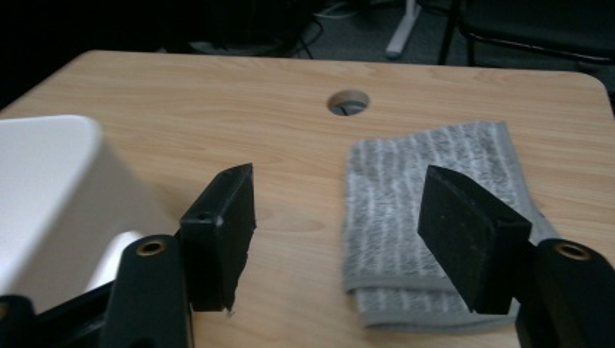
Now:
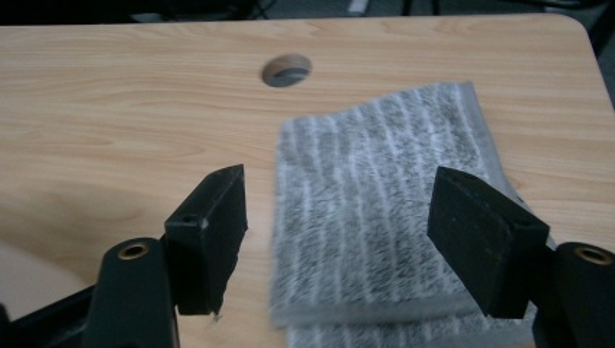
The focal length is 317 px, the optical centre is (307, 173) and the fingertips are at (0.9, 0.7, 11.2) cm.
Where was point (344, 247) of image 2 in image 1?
[402, 237]
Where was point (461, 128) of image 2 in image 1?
[496, 156]
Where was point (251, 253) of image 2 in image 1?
[321, 239]
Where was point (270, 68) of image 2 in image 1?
[334, 100]
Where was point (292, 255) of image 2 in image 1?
[361, 240]
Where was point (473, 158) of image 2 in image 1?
[504, 180]
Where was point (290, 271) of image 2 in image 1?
[360, 251]
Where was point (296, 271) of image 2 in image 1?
[364, 251]
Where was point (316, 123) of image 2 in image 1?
[382, 145]
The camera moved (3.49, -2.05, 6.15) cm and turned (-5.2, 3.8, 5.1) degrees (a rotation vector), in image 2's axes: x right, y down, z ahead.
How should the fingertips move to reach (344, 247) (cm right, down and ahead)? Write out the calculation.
Same point in image 1: (402, 237)
Lens distortion: small
Without the rotation = (402, 237) rotated by (5.2, -3.8, -5.1) degrees = (382, 199)
Parallax in y = 199 - 247 = -48 px
Pixels from centre = 199 - 173 = 26 px
Depth = (focal length · move down - pixels from centre · move ahead) / parallax = (317 · (-2.05) - 26 · 6.15) / (-48) = (-649.85 - 159.9) / (-48) = -809.75 / (-48) = 16.9 cm
Right of the camera = (x - centre x) · depth / focal length = (344 - 307) · 16.9 / 317 = 2.0 cm
Down from the camera = (y - centre y) · depth / focal length = (247 - 173) · 16.9 / 317 = 3.9 cm
From the fingertips = (right, down, depth) - fingertips = (2.0, 3.9, 16.9) - (0.9, 0.7, 11.2) = (1.1, 3.2, 5.7) cm
Between the fingers? no
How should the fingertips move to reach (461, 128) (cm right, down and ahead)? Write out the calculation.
Same point in image 1: (496, 156)
Lens distortion: small
Without the rotation = (496, 156) rotated by (5.2, -3.8, -5.1) degrees = (467, 113)
Parallax in y = 113 - 128 = -15 px
Pixels from centre = 113 - 173 = -60 px
Depth = (focal length · move down - pixels from centre · move ahead) / parallax = (317 · (-2.05) - (-60) · 6.15) / (-15) = (-649.85 - (-369)) / (-15) = -280.85 / (-15) = 18.7 cm
Right of the camera = (x - centre x) · depth / focal length = (461 - 307) · 18.7 / 317 = 9.1 cm
Down from the camera = (y - centre y) · depth / focal length = (128 - 173) · 18.7 / 317 = -2.7 cm
From the fingertips = (right, down, depth) - fingertips = (9.1, -2.7, 18.7) - (0.9, 0.7, 11.2) = (8.2, -3.4, 7.5) cm
Between the fingers? no
